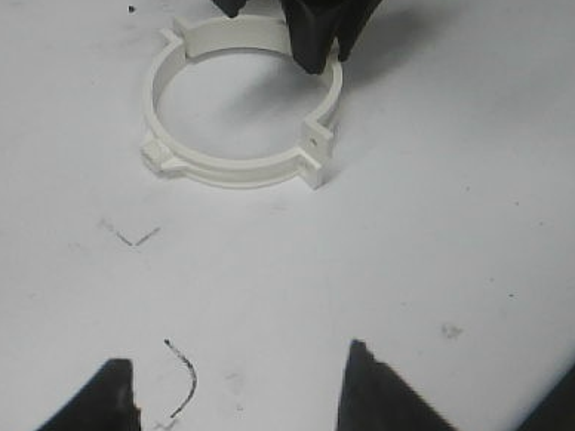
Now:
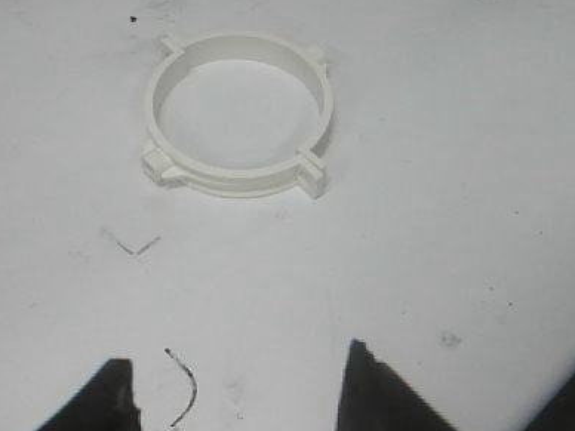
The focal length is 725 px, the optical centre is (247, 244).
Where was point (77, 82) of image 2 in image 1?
[76, 72]
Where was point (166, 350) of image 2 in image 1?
[166, 341]
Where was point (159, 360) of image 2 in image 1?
[158, 351]
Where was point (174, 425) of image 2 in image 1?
[173, 416]
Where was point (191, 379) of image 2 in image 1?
[191, 370]
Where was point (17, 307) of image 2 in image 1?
[15, 298]
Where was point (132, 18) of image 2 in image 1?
[131, 8]
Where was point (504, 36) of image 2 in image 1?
[505, 26]
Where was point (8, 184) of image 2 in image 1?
[6, 175]
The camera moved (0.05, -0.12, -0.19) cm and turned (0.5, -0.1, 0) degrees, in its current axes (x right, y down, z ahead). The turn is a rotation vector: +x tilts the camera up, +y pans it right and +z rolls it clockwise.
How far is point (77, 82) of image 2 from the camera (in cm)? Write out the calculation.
Same point in image 1: (76, 72)
Lens distortion: small
Without the rotation = (76, 72) rotated by (-0.5, 0.1, 0) degrees = (78, 79)
Shift in y = 79 - 82 = -3 px, too small to triangulate
Depth by eye ~ 48.5 cm
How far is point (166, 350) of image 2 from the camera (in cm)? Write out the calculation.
Same point in image 1: (166, 341)
Lens distortion: small
Without the rotation = (166, 341) rotated by (-0.5, 0.1, 0) degrees = (167, 347)
Shift in y = 347 - 350 = -3 px, too small to triangulate
Depth by eye ~ 38.0 cm
